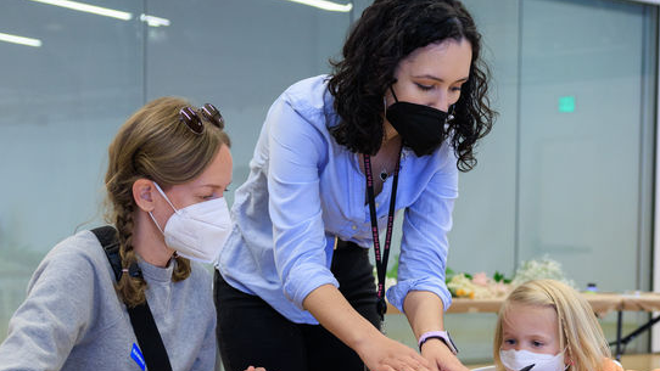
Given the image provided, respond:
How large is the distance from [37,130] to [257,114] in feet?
4.85

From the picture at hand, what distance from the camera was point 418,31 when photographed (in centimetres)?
144

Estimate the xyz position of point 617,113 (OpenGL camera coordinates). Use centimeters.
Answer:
(261, 65, -688)

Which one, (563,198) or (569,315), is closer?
(569,315)

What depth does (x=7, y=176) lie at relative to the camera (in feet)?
15.4

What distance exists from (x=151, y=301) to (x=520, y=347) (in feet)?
3.37

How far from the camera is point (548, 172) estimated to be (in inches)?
259

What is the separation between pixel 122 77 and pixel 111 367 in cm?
387

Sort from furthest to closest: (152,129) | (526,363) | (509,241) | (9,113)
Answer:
(509,241)
(9,113)
(526,363)
(152,129)

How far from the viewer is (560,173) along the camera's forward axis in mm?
6642

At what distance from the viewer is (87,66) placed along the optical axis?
4.91 m

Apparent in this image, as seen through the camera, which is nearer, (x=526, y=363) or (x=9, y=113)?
(x=526, y=363)

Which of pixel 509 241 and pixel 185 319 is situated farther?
pixel 509 241

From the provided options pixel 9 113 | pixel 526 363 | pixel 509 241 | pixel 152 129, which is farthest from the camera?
pixel 509 241

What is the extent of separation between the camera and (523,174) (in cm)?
646

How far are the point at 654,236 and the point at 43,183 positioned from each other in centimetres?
525

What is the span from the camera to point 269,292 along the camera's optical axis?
1.68 meters

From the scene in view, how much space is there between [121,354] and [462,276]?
11.0 ft

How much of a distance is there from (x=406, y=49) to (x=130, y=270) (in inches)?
26.6

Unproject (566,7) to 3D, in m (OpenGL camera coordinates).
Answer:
(2.07, 1.56, -6.65)

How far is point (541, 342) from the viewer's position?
2.04 meters

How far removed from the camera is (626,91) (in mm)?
6915

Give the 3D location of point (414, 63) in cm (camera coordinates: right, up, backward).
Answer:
(16, 23, -146)
